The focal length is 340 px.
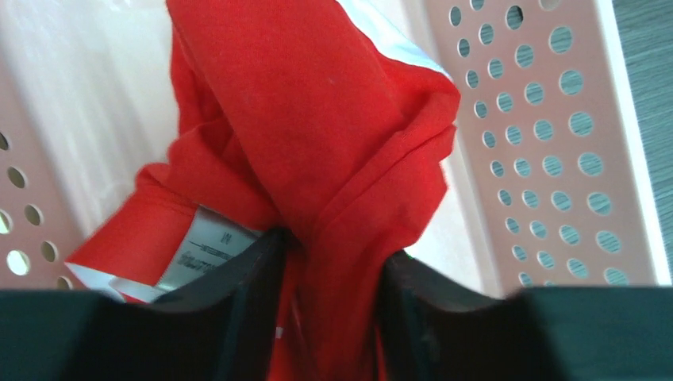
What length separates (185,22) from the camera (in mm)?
113

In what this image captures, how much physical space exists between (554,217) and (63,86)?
218mm

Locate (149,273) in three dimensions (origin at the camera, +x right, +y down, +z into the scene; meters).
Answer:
(-0.063, 0.027, 0.117)

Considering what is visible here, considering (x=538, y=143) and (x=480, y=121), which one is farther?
(x=480, y=121)

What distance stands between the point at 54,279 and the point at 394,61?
0.527 feet

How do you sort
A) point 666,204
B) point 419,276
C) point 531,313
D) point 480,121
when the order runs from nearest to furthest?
point 531,313 < point 419,276 < point 480,121 < point 666,204

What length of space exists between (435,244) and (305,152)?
0.335 ft

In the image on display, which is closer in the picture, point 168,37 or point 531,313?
point 531,313

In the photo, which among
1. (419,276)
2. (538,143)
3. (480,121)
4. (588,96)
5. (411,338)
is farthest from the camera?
(480,121)

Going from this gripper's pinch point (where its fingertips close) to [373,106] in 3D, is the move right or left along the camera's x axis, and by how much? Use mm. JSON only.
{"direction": "right", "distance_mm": 18}

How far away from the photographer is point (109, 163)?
0.152 metres

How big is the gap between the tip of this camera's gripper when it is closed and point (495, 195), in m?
0.092

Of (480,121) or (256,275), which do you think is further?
(480,121)

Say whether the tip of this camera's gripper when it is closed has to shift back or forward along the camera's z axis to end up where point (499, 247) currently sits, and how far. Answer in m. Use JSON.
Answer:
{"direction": "forward", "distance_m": 0.035}

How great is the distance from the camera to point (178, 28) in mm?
115

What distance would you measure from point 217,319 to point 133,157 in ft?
0.402

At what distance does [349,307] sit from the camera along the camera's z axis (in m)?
0.111

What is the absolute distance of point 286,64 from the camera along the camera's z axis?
0.118 metres

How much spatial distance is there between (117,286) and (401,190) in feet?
0.335

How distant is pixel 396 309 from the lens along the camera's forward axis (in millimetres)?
83

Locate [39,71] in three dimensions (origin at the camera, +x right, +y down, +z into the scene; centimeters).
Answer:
(-12.5, -5.3, 14.5)

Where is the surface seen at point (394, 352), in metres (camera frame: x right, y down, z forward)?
(0.016, 0.039, 0.085)

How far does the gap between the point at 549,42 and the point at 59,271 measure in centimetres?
20.2

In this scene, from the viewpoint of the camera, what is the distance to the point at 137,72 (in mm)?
152

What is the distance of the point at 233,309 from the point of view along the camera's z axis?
0.071 m

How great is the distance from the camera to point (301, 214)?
119 mm

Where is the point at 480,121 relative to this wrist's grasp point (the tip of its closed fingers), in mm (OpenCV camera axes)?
(75, -54, 17)
